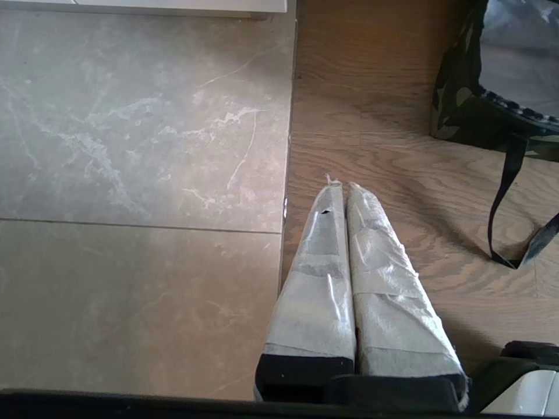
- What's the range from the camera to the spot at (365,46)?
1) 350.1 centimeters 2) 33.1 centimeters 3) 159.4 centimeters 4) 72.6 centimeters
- 4)
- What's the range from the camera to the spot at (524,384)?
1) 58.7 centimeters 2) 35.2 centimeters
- 2)
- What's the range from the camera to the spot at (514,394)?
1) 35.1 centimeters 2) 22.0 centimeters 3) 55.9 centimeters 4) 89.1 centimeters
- 1)
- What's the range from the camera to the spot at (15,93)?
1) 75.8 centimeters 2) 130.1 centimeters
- 1)
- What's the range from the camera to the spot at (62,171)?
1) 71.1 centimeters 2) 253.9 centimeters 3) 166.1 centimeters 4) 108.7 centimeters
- 1)
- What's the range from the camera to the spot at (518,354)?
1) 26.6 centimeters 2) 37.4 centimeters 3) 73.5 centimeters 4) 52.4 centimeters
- 4)
